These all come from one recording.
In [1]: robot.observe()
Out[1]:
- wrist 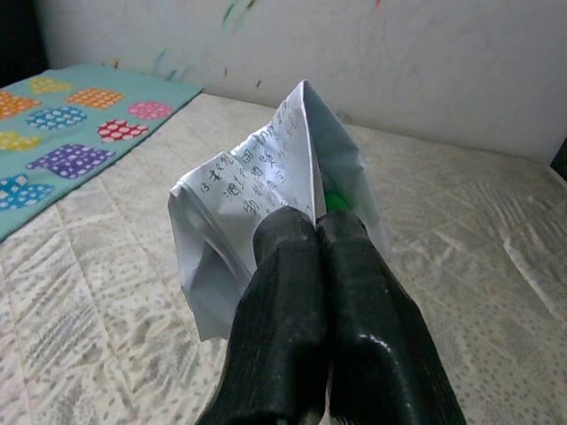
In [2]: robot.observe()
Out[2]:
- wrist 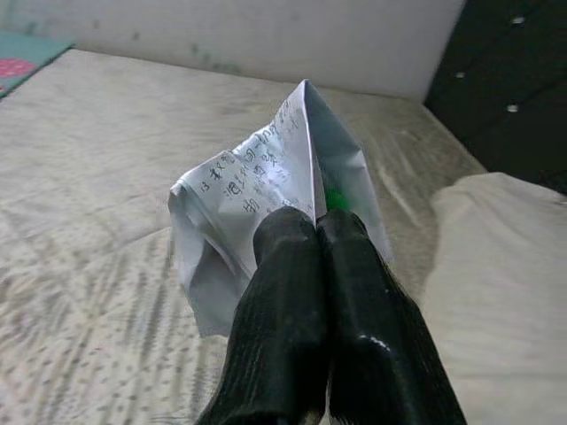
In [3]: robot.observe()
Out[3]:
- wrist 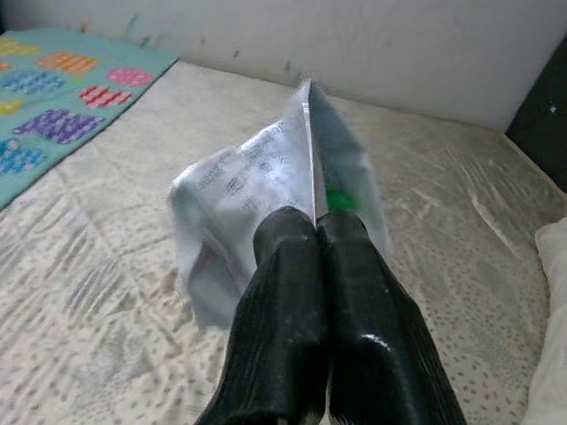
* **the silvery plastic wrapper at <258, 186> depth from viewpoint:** 13 centimeters.
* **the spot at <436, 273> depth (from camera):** 65 centimeters.
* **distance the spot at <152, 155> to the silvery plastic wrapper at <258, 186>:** 69 centimeters.
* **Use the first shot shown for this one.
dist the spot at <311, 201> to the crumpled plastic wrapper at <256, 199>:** 2 centimeters.
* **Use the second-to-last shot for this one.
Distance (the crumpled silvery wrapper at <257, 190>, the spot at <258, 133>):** 3 centimeters.
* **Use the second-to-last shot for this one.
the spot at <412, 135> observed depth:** 107 centimeters.
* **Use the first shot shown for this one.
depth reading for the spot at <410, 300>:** 7 centimeters.
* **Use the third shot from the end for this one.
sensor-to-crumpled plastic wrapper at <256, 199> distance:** 13 centimeters.
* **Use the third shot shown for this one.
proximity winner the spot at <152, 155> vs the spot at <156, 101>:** The spot at <152, 155>.
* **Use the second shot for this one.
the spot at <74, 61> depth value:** 104 centimeters.
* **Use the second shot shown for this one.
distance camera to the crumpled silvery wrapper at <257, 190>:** 13 centimeters.
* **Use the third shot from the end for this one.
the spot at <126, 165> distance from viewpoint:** 81 centimeters.
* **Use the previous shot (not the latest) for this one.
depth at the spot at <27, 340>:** 41 centimeters.
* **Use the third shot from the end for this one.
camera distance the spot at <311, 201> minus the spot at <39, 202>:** -54 centimeters.
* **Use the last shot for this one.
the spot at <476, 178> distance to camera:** 98 centimeters.
